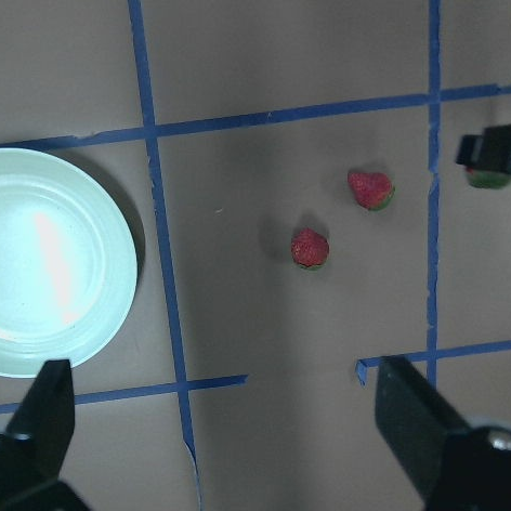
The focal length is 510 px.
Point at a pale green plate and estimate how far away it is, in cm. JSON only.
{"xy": [16, 261], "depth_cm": 43.8}
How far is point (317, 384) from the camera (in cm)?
48.6
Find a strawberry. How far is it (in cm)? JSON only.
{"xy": [371, 188], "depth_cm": 41.2}
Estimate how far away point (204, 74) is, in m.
0.411
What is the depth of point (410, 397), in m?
0.123
